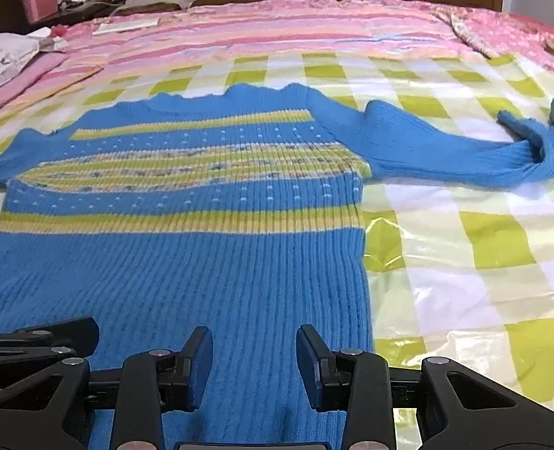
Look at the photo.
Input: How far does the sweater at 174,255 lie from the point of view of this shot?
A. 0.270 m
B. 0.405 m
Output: A.
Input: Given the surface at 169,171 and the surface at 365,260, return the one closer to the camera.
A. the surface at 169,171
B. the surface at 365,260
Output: B.
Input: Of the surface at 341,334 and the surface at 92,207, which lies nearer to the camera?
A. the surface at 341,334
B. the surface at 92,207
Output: A.
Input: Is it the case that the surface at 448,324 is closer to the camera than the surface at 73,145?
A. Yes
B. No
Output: A.
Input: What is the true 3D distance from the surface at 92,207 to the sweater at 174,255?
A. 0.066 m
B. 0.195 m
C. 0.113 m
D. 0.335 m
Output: C.
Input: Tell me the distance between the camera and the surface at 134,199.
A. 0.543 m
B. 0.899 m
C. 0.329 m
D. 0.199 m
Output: C.
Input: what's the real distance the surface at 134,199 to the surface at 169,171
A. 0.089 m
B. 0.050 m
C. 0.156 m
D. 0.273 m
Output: B.
